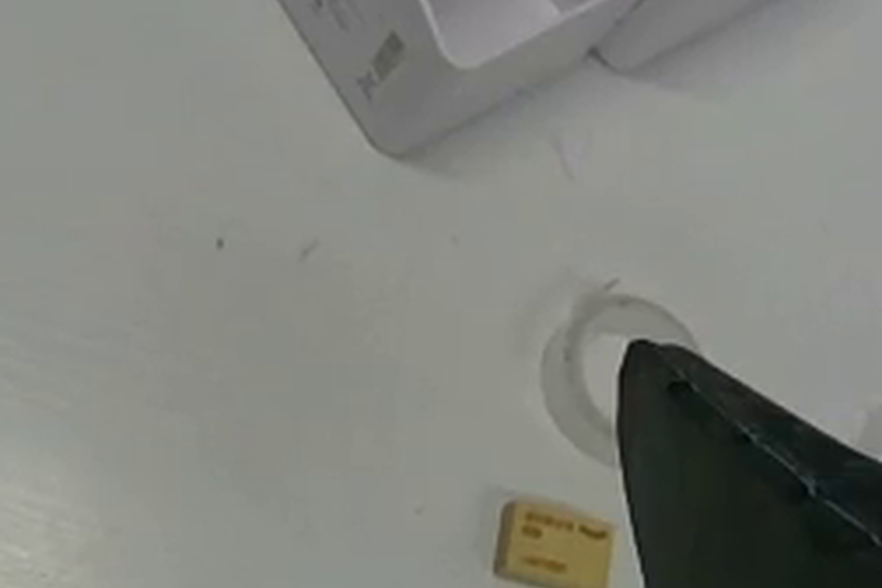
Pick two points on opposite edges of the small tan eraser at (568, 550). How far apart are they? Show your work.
True size ≈ 3.5 cm
Endpoints: (501, 535), (610, 560)
Size in pixels = √((610 - 501)² + (560 - 535)²) = 112 px
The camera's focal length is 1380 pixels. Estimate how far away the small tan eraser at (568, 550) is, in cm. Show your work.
Depth = focal length · true size / size in pixels = 1380 · 3.5 / 112 = 43.1 cm
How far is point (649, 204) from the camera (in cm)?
47.3
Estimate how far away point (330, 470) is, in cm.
41.6
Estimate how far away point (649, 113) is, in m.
0.486
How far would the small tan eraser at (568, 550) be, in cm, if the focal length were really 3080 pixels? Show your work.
Depth = focal length · true size / size in pixels = 3080 · 3.5 / 112 = 96.2 cm
